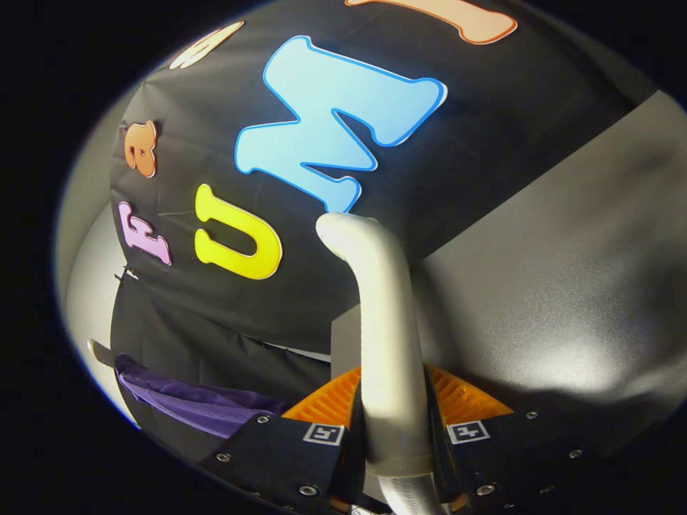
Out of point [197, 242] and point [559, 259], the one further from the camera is point [197, 242].
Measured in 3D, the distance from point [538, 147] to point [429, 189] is 23 cm.
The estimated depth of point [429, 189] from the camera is 39 cm.
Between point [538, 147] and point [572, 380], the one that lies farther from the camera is point [538, 147].
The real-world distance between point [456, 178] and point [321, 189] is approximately 25 cm.
